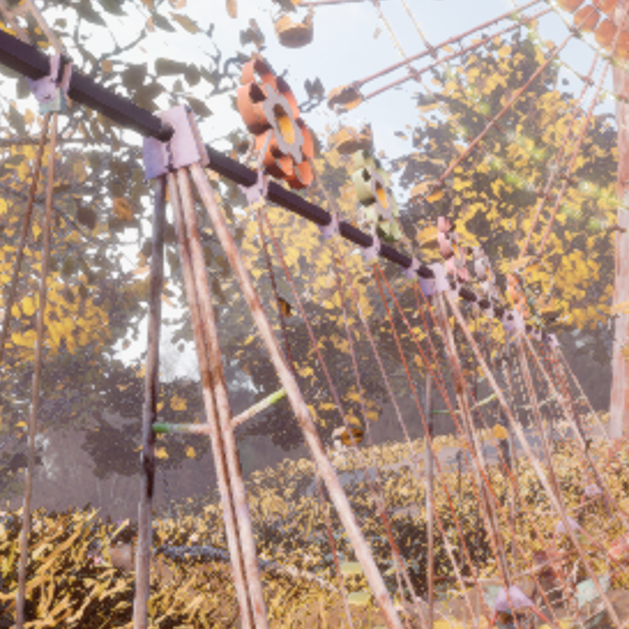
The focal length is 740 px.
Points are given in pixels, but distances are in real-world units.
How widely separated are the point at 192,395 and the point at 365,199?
4751 centimetres

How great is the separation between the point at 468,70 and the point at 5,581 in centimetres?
6633

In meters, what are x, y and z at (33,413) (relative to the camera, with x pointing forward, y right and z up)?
(3.81, -1.31, -0.47)

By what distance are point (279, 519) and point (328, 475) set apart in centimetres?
4529

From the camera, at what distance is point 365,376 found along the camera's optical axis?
1902 inches

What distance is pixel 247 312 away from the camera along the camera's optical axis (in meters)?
77.0

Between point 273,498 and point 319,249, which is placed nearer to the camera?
point 273,498

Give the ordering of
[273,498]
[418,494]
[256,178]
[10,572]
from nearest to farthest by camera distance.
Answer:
1. [256,178]
2. [10,572]
3. [418,494]
4. [273,498]

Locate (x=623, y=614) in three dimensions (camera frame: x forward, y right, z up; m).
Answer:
(13.65, 6.00, -5.76)

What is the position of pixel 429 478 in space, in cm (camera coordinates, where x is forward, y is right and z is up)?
(1010, 164, -224)

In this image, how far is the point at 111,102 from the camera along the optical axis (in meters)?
4.48

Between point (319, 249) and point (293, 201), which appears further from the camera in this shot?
point (319, 249)

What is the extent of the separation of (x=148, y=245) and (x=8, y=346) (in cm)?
1461

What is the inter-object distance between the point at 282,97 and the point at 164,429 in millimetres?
3496

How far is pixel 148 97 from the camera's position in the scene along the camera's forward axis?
2386cm

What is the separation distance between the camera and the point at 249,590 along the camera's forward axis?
14.5 feet

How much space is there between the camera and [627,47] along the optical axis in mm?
38445

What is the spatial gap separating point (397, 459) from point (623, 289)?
1237 inches

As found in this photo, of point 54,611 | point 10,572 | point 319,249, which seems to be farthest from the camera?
point 319,249

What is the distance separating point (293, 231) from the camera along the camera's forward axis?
80.7m

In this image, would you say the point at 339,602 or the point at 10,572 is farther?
the point at 339,602

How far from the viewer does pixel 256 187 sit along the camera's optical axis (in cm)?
594

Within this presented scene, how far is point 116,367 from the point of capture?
59.4 meters
